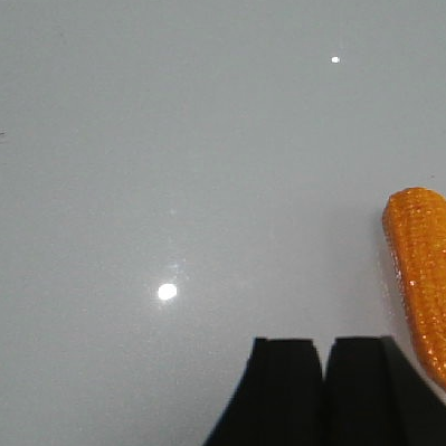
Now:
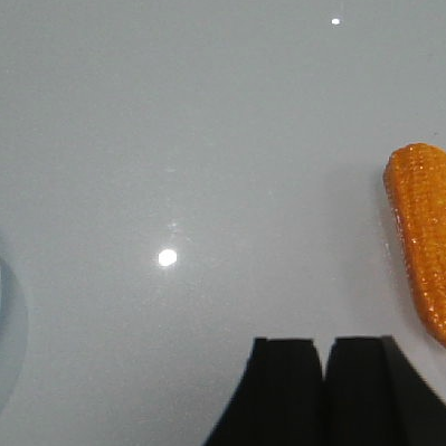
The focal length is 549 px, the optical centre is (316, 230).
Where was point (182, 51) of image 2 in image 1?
[185, 91]
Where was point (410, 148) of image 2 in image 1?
[408, 191]
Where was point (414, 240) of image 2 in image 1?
[412, 283]
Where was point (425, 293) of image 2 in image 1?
[424, 336]
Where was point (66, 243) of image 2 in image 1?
[68, 283]
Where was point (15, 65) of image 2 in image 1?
[21, 105]
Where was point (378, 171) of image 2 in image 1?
[376, 214]
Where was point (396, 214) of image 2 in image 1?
[394, 256]
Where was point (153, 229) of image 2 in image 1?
[154, 269]
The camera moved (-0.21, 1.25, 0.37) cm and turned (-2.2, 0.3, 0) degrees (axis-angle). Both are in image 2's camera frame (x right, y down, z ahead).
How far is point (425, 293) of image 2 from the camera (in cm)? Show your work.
In image 1: (424, 336)
Lens distortion: small
Without the rotation = (424, 336) rotated by (2.2, -0.3, 0) degrees = (420, 314)
Parallax in y = 314 - 293 = 21 px
Pixels from centre = 314 - 230 = 84 px
Depth = (focal length * move down - pixels from centre * move ahead) / parallax = (549 * 1.25 - 84 * 0.37) / 21 = (686.25 - 31.08) / 21 = 655.17 / 21 = 31.2 cm
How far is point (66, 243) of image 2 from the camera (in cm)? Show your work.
In image 1: (68, 283)
Lens distortion: small
Without the rotation = (68, 283) rotated by (2.2, -0.3, 0) degrees = (65, 262)
Parallax in y = 262 - 243 = 19 px
Pixels from centre = 262 - 230 = 32 px
Depth = (focal length * move down - pixels from centre * move ahead) / parallax = (549 * 1.25 - 32 * 0.37) / 19 = (686.25 - 11.84) / 19 = 674.41 / 19 = 35.5 cm
